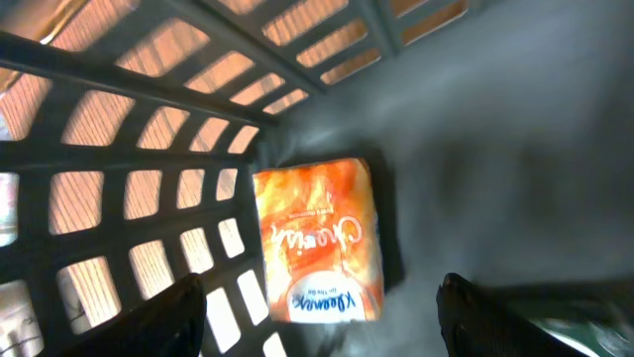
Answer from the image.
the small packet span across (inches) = 2.1
